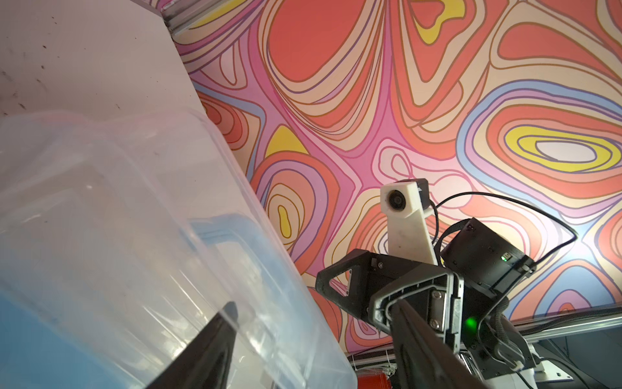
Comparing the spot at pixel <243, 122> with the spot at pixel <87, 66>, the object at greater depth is the spot at pixel <243, 122>.
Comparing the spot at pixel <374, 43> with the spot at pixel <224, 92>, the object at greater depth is the spot at pixel <224, 92>.
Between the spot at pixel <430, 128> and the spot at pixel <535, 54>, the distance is 0.23 m.
